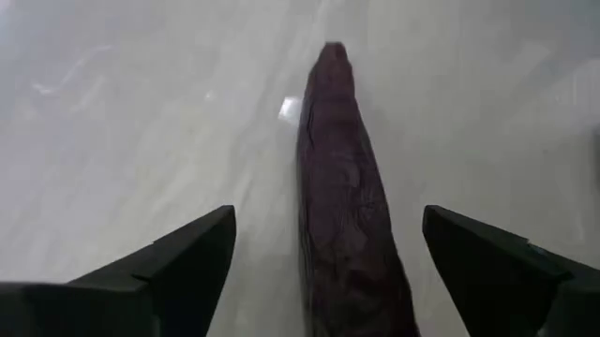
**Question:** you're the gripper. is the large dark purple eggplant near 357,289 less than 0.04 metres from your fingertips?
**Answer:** Yes

